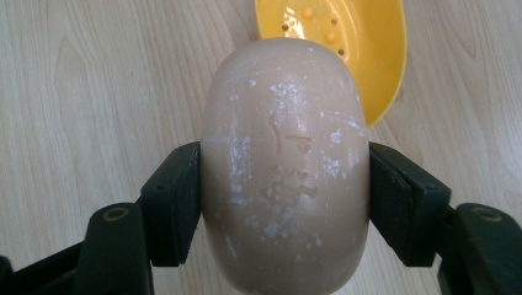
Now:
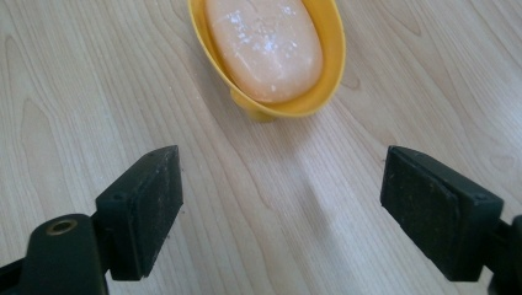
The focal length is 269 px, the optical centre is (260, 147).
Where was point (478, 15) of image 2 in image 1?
out of view
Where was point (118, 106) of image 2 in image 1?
[159, 66]
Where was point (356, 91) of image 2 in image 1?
[397, 102]
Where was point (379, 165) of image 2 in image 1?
hidden
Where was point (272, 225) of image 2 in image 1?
hidden
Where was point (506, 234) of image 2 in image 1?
on the gripper
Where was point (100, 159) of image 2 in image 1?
[134, 117]
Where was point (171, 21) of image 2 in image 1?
out of view
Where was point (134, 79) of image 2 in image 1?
[179, 41]
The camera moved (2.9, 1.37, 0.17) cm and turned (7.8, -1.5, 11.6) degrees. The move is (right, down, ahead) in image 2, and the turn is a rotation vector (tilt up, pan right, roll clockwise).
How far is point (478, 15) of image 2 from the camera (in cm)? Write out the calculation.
In image 1: out of view, so can't triangulate
Depth ≈ 20.0 cm
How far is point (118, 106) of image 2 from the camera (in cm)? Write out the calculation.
In image 1: (159, 66)
Lens distortion: small
With the camera's turn undone = (159, 66) rotated by (-7.8, 1.5, -11.6) degrees = (159, 125)
Shift in x = 159 − 118 = 41 px
Pixels from centre = 159 − 260 = -101 px
Depth = (focal length × move right − pixels from centre × move ahead) / shift = (269 × 2.9 − (-101) × 0.17) / 41 = (780.1 − (-17.17)) / 41 = 797.27 / 41 = 19.4 cm
